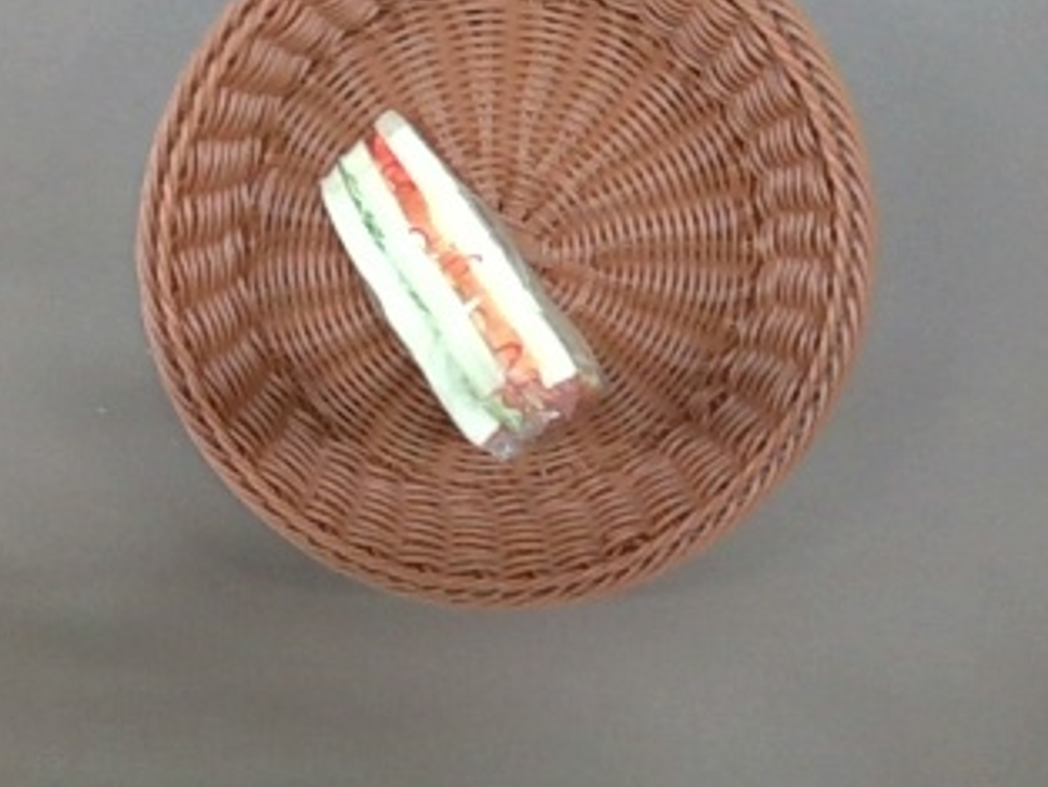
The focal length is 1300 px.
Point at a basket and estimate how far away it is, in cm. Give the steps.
Position in the image: (721, 122)
Opposite edges: (138, 239), (872, 239)
Size in the image = 872 - 138 = 734 px
Actual size ≈ 29.1 cm
Depth = focal length × actual size / size in the image = 1300 × 29.1 / 734 = 51.5 cm
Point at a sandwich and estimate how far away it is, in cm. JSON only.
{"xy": [460, 282], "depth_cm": 48.1}
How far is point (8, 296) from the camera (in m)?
0.591
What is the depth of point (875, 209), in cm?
50.8
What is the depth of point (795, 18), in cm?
48.7
